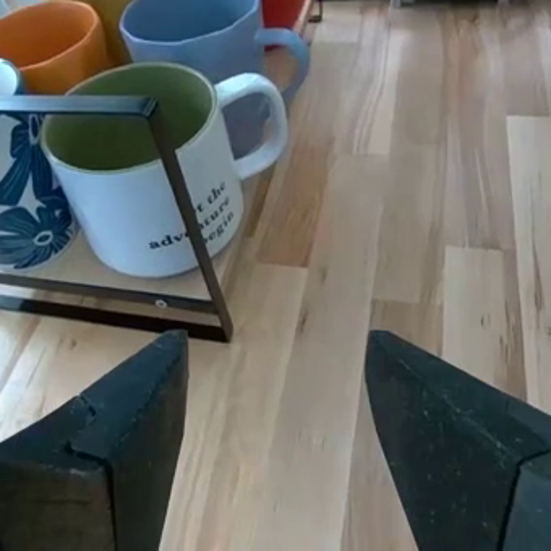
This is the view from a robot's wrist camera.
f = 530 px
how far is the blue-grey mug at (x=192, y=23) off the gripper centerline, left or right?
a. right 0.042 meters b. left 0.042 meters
b. left 0.042 meters
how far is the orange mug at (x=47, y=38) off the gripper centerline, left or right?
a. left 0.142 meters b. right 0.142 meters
a. left 0.142 meters
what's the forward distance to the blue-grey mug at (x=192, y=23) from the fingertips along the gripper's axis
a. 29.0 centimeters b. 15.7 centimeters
a. 29.0 centimeters
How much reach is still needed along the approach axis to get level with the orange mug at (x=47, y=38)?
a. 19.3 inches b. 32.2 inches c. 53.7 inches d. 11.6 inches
d. 11.6 inches
